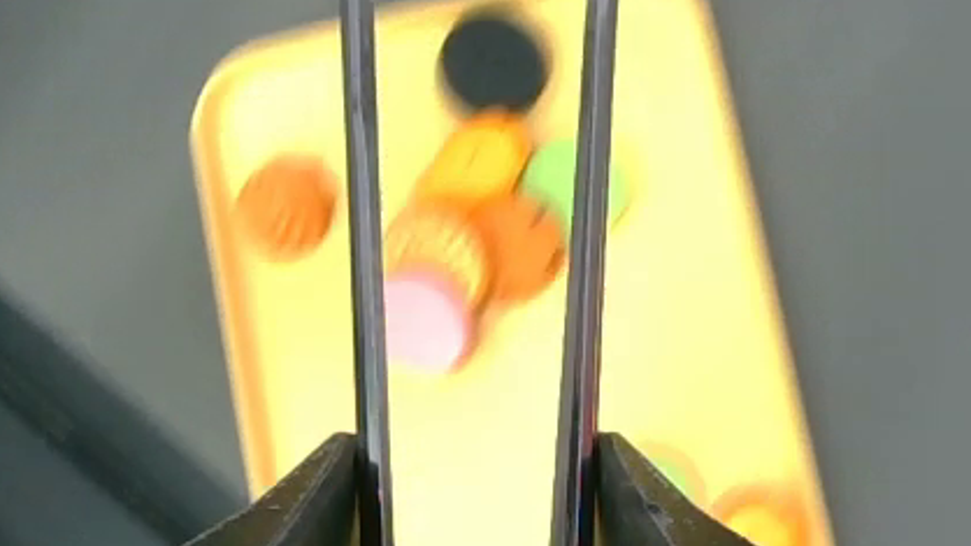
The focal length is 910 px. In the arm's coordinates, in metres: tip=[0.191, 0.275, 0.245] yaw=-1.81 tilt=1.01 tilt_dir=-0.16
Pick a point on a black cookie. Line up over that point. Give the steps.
Black cookie: at (491, 61)
Where the gripper would land: (552, 447)
Offset right in the picture ≈ -0.023 m
Offset up in the picture ≈ 0.159 m
Picture right, in the arm's axes = (cos(yaw), sin(yaw)) = (cos(-1.81), sin(-1.81)) = (-0.237, -0.972)
Picture up, in the arm's axes = (-sin(yaw), cos(yaw)) = (0.972, -0.237)
Move = offset right × picture right + offset up × picture up = -0.023 × (-0.237, -0.972) + 0.159 × (0.972, -0.237) = (0.160, -0.015) m
Target = tip + move = (0.191, 0.275) + (0.160, -0.015) = (0.351, 0.260) m
Length of the move = √(0.160² + (-0.015)²) = 0.161 m
Lined up before the move (within 0.02 m)? 0.161 ≥ 0.02, so no
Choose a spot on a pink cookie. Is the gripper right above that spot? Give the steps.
Pink cookie: at (430, 328)
Where the gripper would land: (552, 447)
Offset right in the picture ≈ -0.048 m
Offset up in the picture ≈ 0.047 m
Picture right, in the arm's axes = (cos(yaw), sin(yaw)) = (cos(-1.81), sin(-1.81)) = (-0.237, -0.972)
Picture up, in the arm's axes = (-sin(yaw), cos(yaw)) = (0.972, -0.237)
Move = offset right × picture right + offset up × picture up = -0.048 × (-0.237, -0.972) + 0.047 × (0.972, -0.237) = (0.057, 0.036) m
Target = tip + move = (0.191, 0.275) + (0.057, 0.036) = (0.248, 0.311) m
Length of the move = √(0.057² + 0.036²) = 0.067 m
Lined up (within 0.02 m)? 0.067 ≥ 0.02, so no
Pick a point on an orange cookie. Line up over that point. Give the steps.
Orange cookie: at (284, 203)
Where the gripper would land: (552, 447)
Offset right in the picture ≈ -0.111 m
Offset up in the picture ≈ 0.102 m
Picture right, in the arm's axes = (cos(yaw), sin(yaw)) = (cos(-1.81), sin(-1.81)) = (-0.237, -0.972)
Picture up, in the arm's axes = (-sin(yaw), cos(yaw)) = (0.972, -0.237)
Move = offset right × picture right + offset up × picture up = -0.111 × (-0.237, -0.972) + 0.102 × (0.972, -0.237) = (0.125, 0.084) m
Target = tip + move = (0.191, 0.275) + (0.125, 0.084) = (0.316, 0.359) m
Length of the move = √(0.125² + 0.084²) = 0.151 m
Lined up before the move (within 0.02 m)? 0.151 ≥ 0.02, so no
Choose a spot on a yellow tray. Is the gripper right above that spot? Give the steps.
Yellow tray: at (698, 370)
Where the gripper would land: (552, 447)
Offset right in the picture ≈ 0.059 m
Offset up in the picture ≈ 0.031 m
Picture right, in the arm's axes = (cos(yaw), sin(yaw)) = (cos(-1.81), sin(-1.81)) = (-0.237, -0.972)
Picture up, in the arm's axes = (-sin(yaw), cos(yaw)) = (0.972, -0.237)
Move = offset right × picture right + offset up × picture up = 0.059 × (-0.237, -0.972) + 0.031 × (0.972, -0.237) = (0.016, -0.065) m
Target = tip + move = (0.191, 0.275) + (0.016, -0.065) = (0.207, 0.210) m
Length of the move = √(0.016² + (-0.065)²) = 0.067 m
Lined up (within 0.02 m)? 0.067 ≥ 0.02, so no
